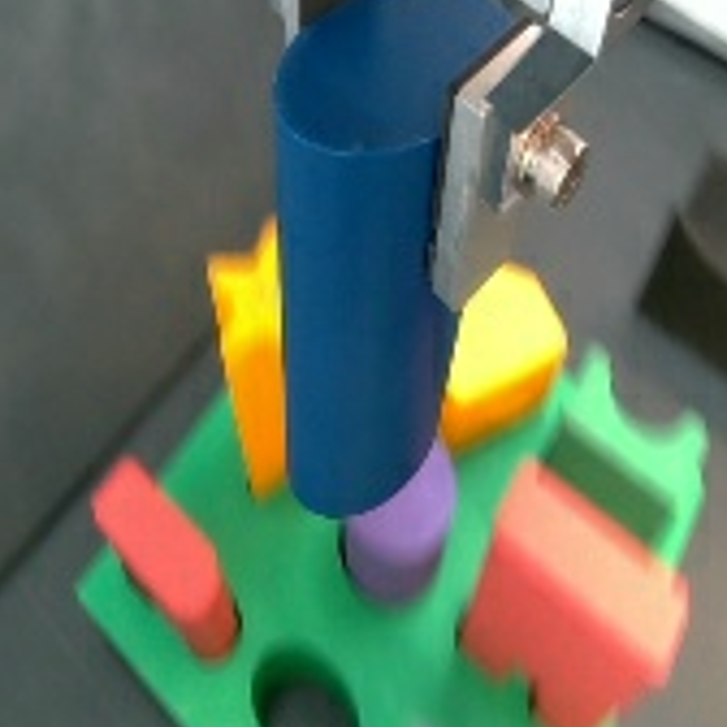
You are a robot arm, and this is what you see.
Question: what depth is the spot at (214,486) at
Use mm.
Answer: about 353 mm

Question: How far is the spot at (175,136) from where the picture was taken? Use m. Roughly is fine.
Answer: about 0.43 m

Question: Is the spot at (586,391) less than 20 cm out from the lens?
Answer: no

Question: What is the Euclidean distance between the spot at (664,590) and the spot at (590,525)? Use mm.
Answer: about 27 mm

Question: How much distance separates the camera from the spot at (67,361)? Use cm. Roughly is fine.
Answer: about 39 cm

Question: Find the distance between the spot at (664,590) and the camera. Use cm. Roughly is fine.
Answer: about 23 cm

